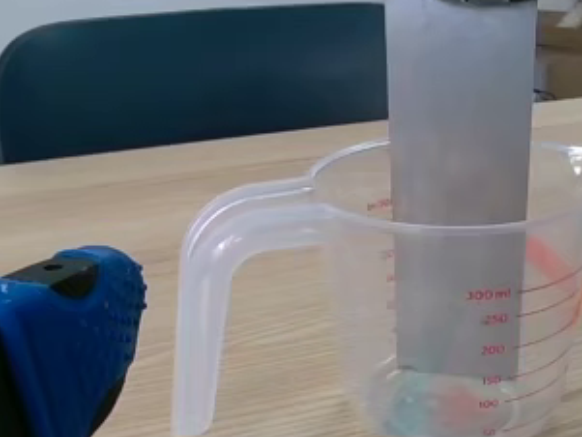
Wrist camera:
Question: Which object lies further away from the lens, pixel (291,78) or the grey metal plate located at (457,107)?
Answer: Pixel (291,78)

Question: What's the depth of pixel (234,64) in this frame?
Answer: 750 millimeters

Question: Of pixel (205,66) and pixel (95,229), which lies nearer to the camera?
Answer: Pixel (95,229)

Question: How far is pixel (236,408) from me, looking through this camera?
Answer: 277 millimeters

